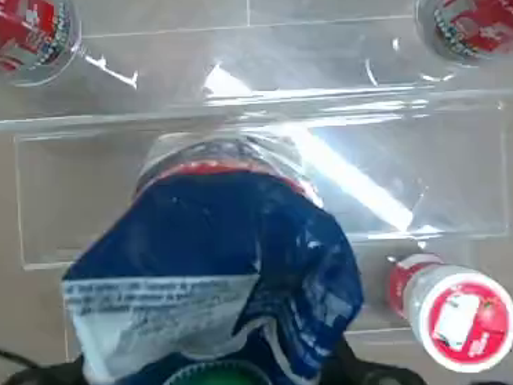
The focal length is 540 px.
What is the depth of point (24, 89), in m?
0.250
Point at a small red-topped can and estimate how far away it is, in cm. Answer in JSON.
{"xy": [458, 311], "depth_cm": 29.2}
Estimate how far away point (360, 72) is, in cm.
25.5
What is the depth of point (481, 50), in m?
0.219
